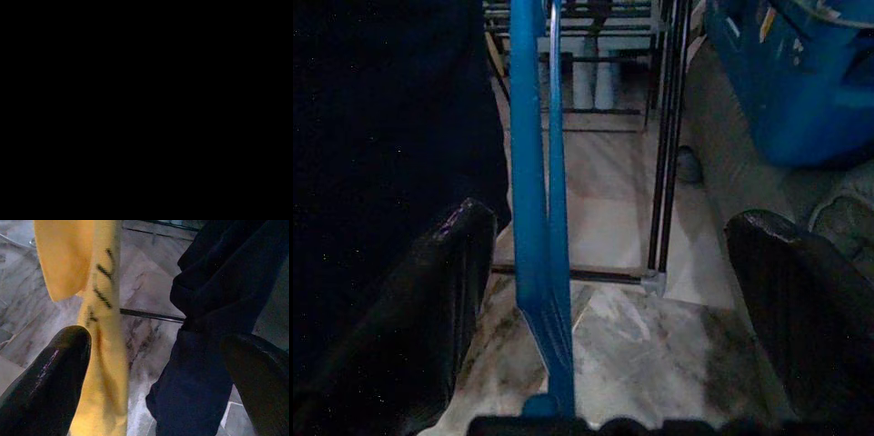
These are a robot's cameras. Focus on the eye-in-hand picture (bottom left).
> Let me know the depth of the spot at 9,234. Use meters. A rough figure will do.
Around 1.09 meters
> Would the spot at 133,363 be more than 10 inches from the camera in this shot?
Yes
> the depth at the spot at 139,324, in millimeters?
Around 912 millimeters
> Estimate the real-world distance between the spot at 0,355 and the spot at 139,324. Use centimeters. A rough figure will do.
Around 53 centimeters
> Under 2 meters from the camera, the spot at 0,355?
Yes
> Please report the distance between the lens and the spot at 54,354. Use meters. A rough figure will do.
Around 0.07 meters
